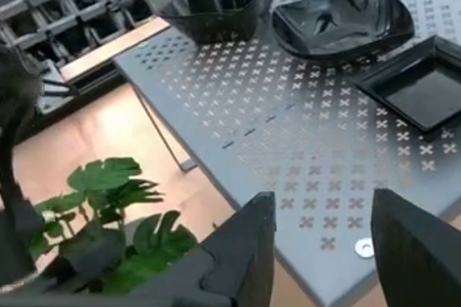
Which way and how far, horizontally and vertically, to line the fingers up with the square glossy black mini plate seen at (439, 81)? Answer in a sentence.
Go 79 mm right and 0 mm up.
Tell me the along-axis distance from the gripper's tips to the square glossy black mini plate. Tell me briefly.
Still 138 mm.
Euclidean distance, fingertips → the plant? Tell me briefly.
Estimated at 223 mm.
